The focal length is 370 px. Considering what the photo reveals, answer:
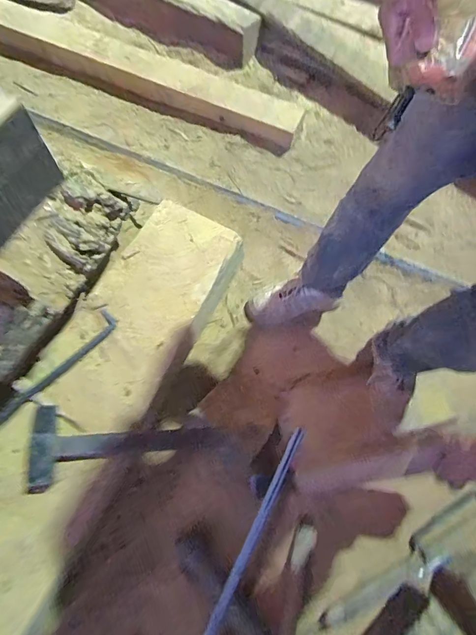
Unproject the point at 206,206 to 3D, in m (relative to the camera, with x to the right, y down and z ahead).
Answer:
(-0.095, -0.338, 1.134)

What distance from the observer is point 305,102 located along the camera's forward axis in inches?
52.77

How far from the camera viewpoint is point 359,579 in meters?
0.778

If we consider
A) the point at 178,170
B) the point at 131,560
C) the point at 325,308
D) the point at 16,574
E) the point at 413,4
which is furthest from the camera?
the point at 178,170

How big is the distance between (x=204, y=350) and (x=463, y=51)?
76.2 cm

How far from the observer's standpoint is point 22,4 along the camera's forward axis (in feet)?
4.531

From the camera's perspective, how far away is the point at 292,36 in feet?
4.202

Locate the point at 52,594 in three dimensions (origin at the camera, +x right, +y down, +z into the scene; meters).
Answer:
(-0.326, 0.486, 0.656)

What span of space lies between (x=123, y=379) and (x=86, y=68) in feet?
3.905

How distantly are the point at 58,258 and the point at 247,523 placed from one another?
0.696 meters

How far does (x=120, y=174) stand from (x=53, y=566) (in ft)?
3.286

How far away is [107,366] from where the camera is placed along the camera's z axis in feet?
2.565

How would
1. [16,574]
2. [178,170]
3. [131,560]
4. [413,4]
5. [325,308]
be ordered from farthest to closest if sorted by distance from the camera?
[178,170] → [325,308] → [131,560] → [16,574] → [413,4]

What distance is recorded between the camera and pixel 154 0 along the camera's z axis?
1320mm

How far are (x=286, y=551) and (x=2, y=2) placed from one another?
2.011 m

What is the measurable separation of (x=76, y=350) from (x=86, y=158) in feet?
2.284

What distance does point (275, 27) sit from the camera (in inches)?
51.13

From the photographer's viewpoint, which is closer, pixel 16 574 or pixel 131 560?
pixel 16 574

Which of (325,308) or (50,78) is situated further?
(50,78)

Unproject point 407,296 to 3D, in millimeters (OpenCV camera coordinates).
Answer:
(486, -61, 1069)

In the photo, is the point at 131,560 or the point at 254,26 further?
the point at 254,26

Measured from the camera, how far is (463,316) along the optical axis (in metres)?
0.611

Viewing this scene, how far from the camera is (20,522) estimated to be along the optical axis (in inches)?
25.09
